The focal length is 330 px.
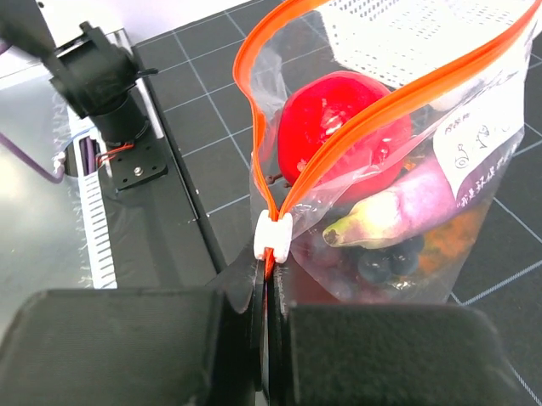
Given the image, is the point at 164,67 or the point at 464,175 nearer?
the point at 464,175

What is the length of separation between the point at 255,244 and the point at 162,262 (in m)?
0.287

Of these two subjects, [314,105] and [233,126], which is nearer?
[314,105]

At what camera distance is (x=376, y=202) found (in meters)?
0.164

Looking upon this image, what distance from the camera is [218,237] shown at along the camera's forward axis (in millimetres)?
374

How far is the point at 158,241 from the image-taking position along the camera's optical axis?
1.243 ft

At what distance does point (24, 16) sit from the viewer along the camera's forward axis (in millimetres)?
308

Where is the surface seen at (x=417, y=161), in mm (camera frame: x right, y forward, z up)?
(73, 165, 21)

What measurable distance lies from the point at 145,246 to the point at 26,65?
505 millimetres

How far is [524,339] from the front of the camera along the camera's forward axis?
0.917 feet

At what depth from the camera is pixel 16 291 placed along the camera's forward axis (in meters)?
0.368

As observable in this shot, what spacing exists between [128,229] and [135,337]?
1.293 ft

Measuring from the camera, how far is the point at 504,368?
31 millimetres

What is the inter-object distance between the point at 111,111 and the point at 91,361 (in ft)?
1.444

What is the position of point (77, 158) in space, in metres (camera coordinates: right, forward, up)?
(-0.276, 0.471, 0.064)

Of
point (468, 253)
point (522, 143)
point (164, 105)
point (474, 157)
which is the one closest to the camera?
point (474, 157)

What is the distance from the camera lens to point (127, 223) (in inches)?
15.66

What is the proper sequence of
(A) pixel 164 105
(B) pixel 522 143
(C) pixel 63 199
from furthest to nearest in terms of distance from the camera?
(A) pixel 164 105 > (C) pixel 63 199 > (B) pixel 522 143

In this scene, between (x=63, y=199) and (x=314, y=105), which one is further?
(x=63, y=199)

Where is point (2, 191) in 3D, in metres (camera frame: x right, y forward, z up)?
(-0.367, 0.453, 0.016)

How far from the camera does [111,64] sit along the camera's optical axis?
0.364 m

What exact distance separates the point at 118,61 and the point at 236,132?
0.163 meters

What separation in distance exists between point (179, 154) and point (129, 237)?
0.436 feet
